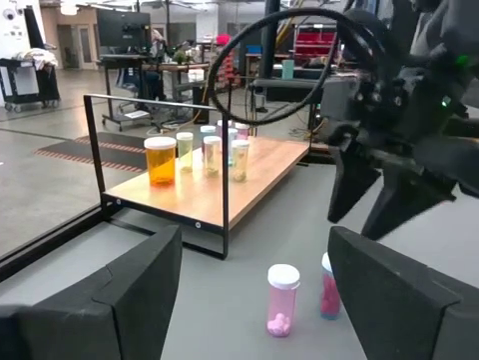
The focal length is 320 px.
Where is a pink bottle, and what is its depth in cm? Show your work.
Position in the image: (282, 278)
Endpoints: (270, 300), (295, 300)
Apparent size = 295 - 270 = 25 px
Physical size ≈ 2.2 cm
Distance = focal length * physical size / apparent size = 320 * 2.2 / 25 = 28.2 cm
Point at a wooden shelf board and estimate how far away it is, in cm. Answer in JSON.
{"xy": [190, 199], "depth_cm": 44.2}
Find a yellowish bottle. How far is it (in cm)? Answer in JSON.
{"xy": [183, 136], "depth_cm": 52.3}
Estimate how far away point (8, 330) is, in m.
0.035
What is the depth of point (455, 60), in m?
0.237
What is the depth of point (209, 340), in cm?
29.4
